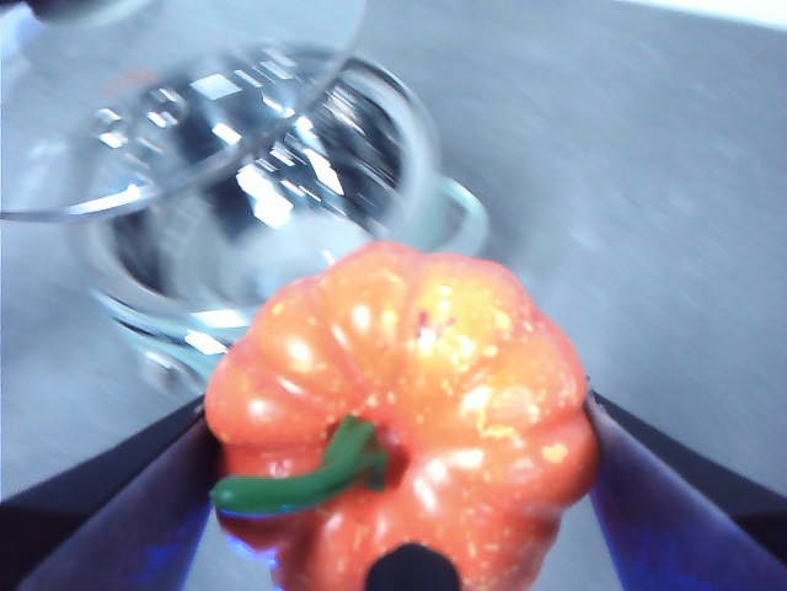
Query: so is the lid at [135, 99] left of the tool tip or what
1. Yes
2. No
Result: 1
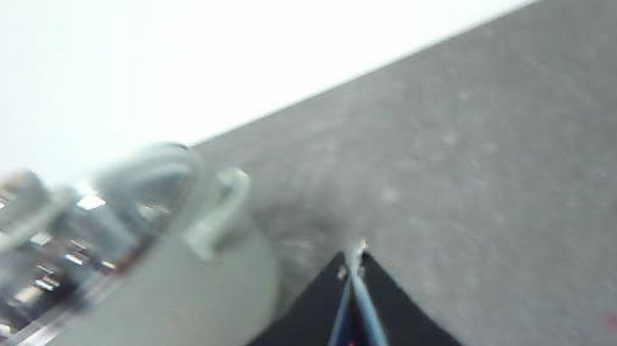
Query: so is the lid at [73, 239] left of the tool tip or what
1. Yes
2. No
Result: 1
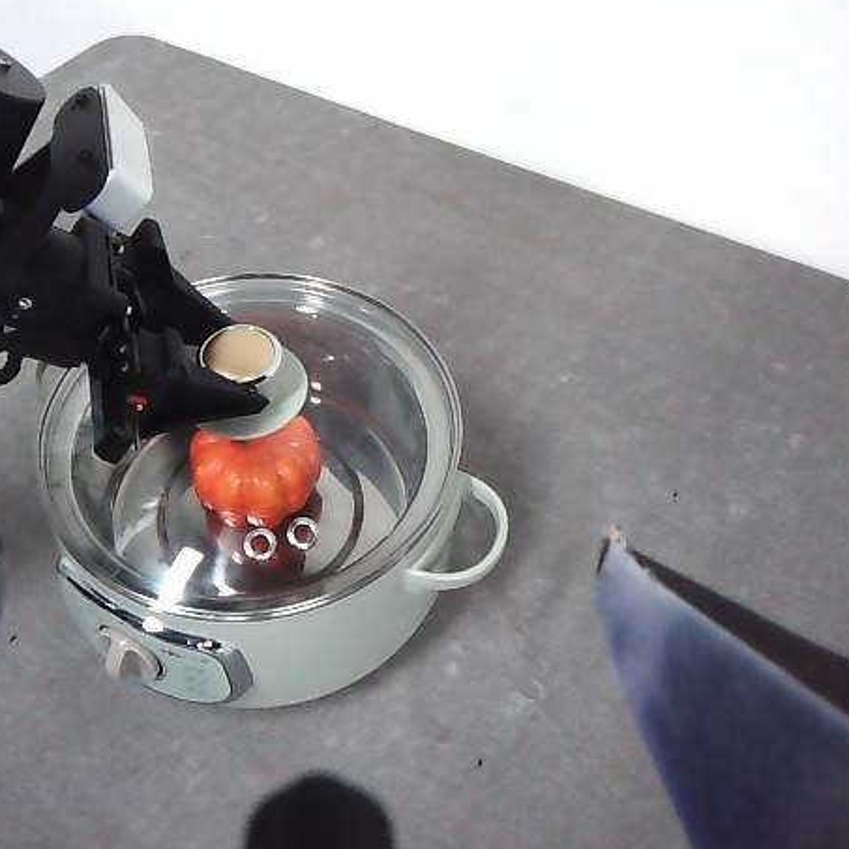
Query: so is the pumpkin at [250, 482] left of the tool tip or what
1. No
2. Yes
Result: 2
